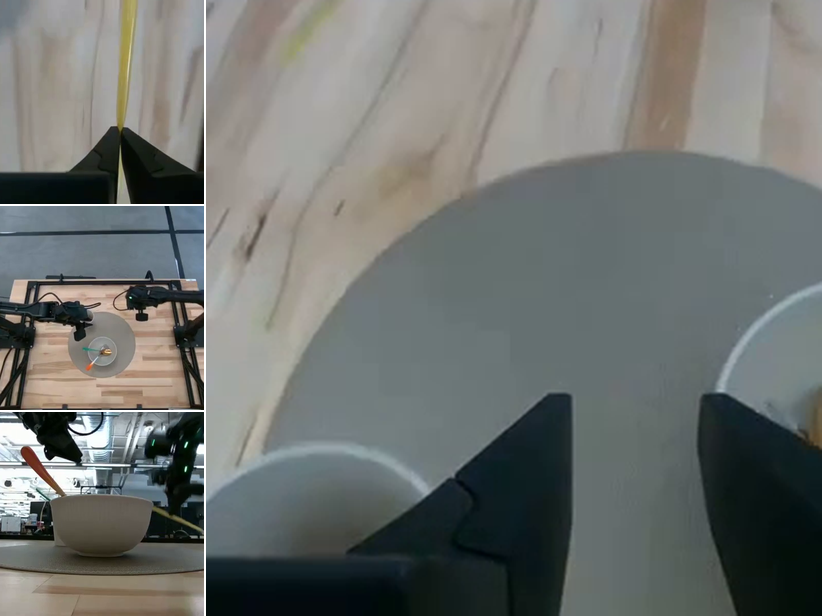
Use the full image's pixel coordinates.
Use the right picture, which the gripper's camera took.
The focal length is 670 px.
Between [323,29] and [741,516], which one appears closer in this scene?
[741,516]

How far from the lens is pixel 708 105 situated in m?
0.40

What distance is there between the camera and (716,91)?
0.41m

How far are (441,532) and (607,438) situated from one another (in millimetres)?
246

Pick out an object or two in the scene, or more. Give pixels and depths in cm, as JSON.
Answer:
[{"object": "white cup", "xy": [299, 491], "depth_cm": 19.7}]

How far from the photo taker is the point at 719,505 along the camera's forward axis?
0.302 feet

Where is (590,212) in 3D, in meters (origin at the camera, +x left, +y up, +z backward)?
(-0.043, 0.052, -0.361)

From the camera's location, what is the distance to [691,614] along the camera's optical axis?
0.26 metres

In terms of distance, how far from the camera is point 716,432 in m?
0.09

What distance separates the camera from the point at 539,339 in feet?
1.07

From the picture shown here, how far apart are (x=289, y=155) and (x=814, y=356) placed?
0.978ft

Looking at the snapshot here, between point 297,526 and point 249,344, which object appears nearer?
point 297,526

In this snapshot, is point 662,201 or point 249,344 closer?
point 249,344

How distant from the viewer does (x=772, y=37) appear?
42.8cm

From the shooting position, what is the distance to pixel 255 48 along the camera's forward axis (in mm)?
430

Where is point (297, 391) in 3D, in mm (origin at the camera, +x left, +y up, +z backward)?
(99, -38, -318)

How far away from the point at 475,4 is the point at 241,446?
31.3 cm

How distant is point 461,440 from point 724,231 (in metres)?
0.18
